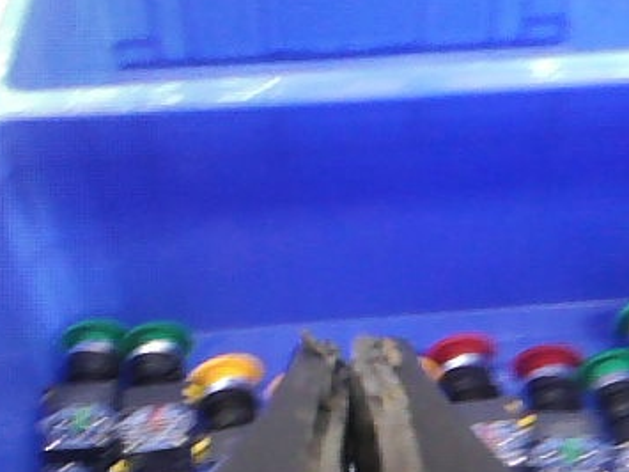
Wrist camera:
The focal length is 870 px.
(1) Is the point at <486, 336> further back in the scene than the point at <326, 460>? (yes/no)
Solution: Yes
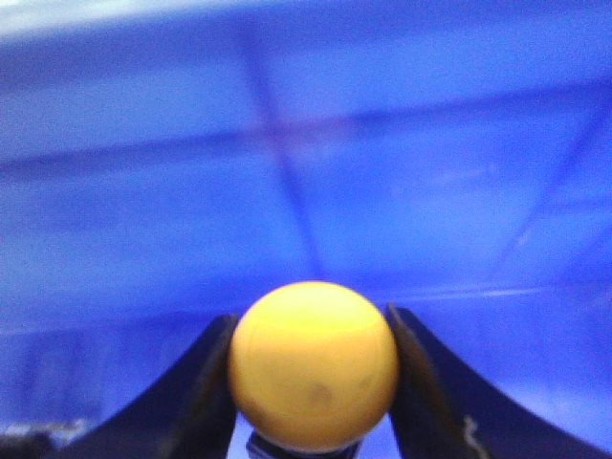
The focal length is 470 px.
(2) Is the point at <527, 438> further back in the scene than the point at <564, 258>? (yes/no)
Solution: No
